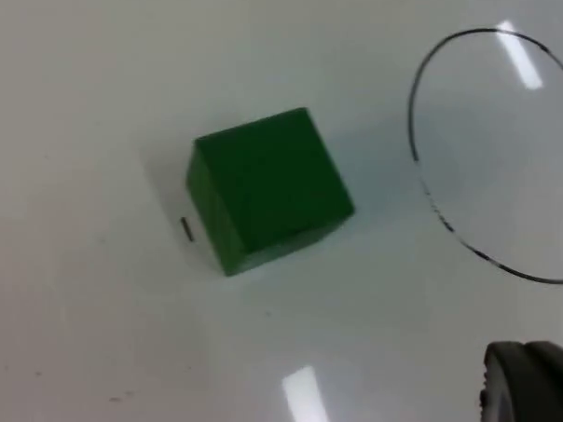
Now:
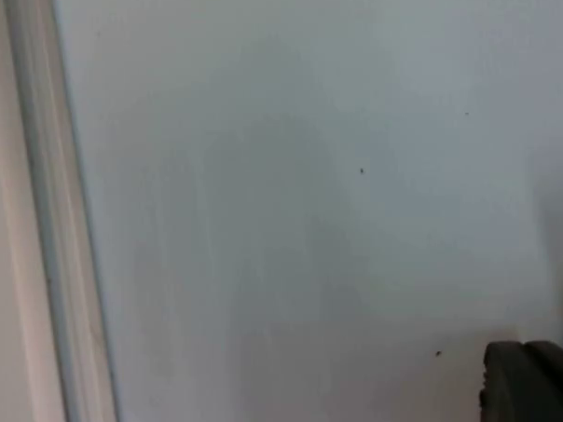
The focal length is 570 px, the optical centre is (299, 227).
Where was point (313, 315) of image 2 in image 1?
[36, 238]
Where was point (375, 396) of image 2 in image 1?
[77, 274]
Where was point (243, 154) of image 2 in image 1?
out of view
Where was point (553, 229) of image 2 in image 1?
[164, 180]
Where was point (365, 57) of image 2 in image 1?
[51, 105]
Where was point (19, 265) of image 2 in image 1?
out of view
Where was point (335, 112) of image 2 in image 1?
[37, 134]
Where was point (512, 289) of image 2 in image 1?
[146, 211]
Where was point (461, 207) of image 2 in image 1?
[115, 174]
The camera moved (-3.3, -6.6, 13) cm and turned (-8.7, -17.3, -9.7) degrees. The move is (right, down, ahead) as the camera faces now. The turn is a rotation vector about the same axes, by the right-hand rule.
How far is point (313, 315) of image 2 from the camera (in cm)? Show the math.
In image 1: (36, 238)
Lens distortion: small
Without the rotation = (36, 238) rotated by (8.7, 17.3, 9.7) degrees = (231, 126)
Disparity in y = 126 - 315 = -189 px
Pixels from centre = 126 - 227 = -101 px
Depth = (focal length × move down - pixels from centre × move ahead) / disparity = (570 × (-6.6) - (-101) × 13) / (-189) = (-3762 - (-1313)) / (-189) = -2449 / (-189) = 13.0 cm
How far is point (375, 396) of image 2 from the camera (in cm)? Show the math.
In image 1: (77, 274)
Lens distortion: small
Without the rotation = (77, 274) rotated by (8.7, 17.3, 9.7) degrees = (261, 165)
Disparity in y = 165 - 396 = -231 px
Pixels from centre = 165 - 227 = -62 px
Depth = (focal length × move down - pixels from centre × move ahead) / disparity = (570 × (-6.6) - (-62) × 13) / (-231) = (-3762 - (-806)) / (-231) = -2956 / (-231) = 12.8 cm
